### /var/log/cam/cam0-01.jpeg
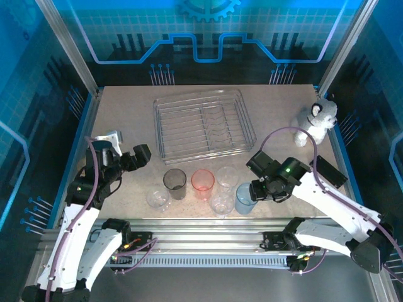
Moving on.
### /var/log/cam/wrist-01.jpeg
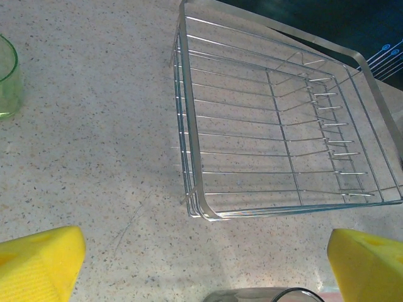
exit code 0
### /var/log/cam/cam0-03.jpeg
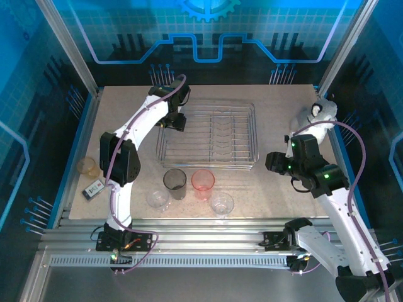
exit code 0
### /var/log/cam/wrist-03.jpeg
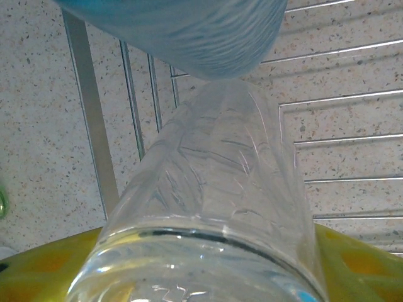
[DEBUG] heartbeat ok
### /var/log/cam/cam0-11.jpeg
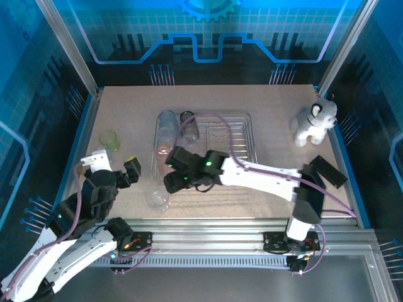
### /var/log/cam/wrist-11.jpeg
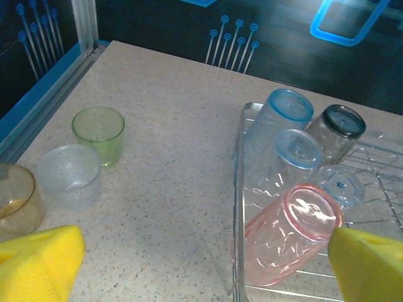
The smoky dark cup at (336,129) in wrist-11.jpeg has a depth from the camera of 13 inches.
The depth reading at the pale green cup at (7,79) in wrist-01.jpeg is 9 inches.
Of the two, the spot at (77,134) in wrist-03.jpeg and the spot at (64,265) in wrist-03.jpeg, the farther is the spot at (77,134) in wrist-03.jpeg.
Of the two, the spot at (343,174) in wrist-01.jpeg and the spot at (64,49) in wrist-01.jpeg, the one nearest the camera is the spot at (64,49) in wrist-01.jpeg.
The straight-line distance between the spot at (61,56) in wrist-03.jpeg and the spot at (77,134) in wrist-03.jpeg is 3 inches.
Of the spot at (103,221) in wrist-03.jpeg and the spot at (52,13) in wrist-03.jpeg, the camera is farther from the spot at (103,221) in wrist-03.jpeg.
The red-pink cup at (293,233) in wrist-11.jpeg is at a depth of 9 inches.
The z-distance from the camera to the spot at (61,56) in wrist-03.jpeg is 9 inches.
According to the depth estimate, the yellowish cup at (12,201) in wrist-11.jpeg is 13 inches from the camera.
